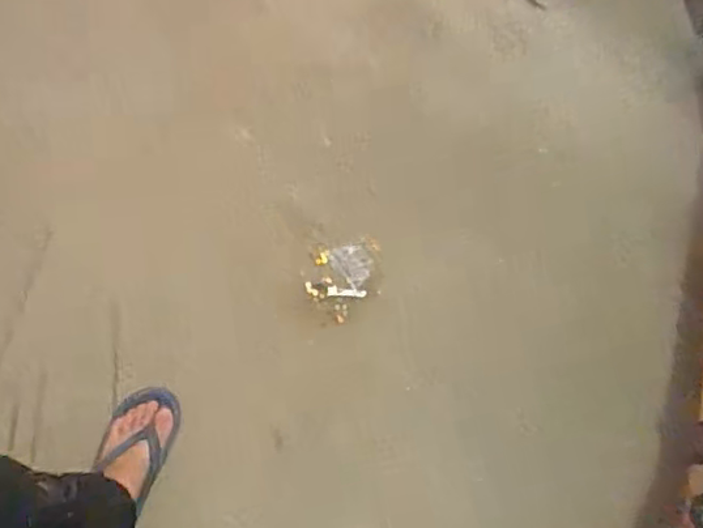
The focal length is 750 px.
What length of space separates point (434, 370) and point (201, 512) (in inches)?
18.46

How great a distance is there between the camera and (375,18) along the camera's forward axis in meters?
1.48

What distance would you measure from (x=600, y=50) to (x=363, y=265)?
0.67m

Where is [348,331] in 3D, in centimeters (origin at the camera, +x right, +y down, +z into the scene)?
(-0.6, 11.8, 130.5)

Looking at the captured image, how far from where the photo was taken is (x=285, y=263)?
51.02 inches

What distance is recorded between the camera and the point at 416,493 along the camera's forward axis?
4.294 feet

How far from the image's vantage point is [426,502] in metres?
1.31

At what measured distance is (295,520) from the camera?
1296mm

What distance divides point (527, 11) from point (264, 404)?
2.993ft

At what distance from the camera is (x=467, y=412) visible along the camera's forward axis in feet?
4.32

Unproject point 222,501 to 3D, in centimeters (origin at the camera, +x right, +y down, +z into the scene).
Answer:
(-22.1, 40.8, 128.1)

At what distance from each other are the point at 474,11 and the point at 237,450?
0.96 m

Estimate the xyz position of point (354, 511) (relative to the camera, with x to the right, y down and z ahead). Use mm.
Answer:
(6, 434, 1307)

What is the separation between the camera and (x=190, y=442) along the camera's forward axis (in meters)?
1.28

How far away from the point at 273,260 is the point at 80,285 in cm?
32.9

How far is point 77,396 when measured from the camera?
4.092 feet

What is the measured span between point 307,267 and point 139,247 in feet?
0.97

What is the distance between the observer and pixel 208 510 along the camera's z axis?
4.175ft
